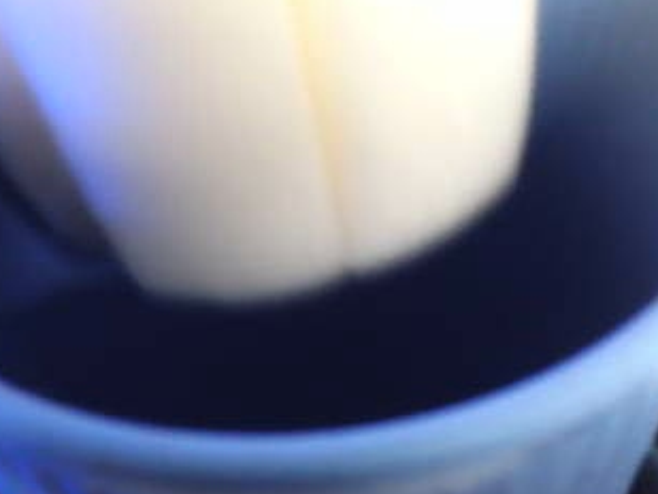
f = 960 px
distance to the surface at (x=544, y=299) minus distance to the surface at (x=162, y=13): 39 mm.
the surface at (x=350, y=228) depth from viewpoint: 97 mm.
the surface at (x=69, y=271) depth (from camera): 108 mm.
